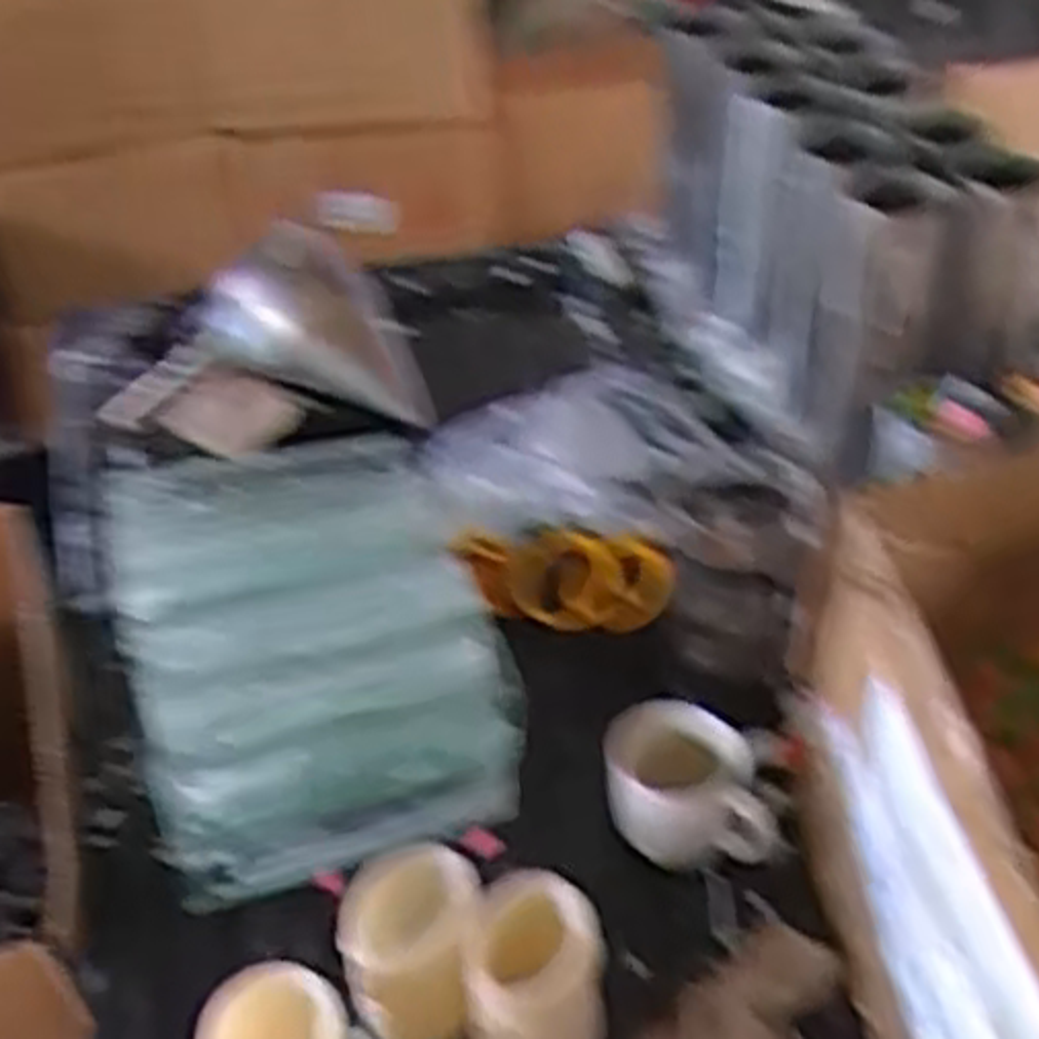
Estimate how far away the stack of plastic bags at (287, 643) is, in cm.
88.5
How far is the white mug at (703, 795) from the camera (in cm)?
82.4
